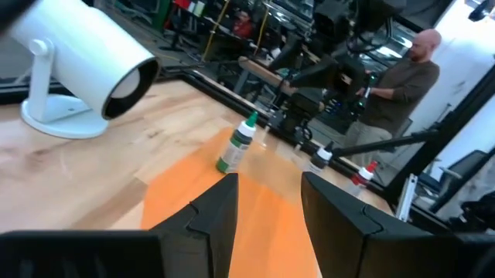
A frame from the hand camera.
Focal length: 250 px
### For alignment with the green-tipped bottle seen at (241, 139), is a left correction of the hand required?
Yep

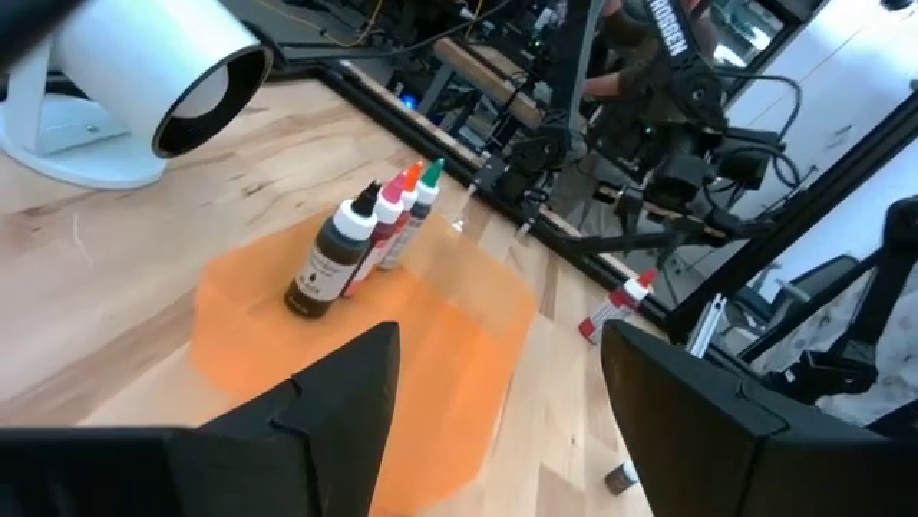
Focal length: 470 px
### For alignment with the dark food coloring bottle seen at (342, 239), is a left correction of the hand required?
Yep

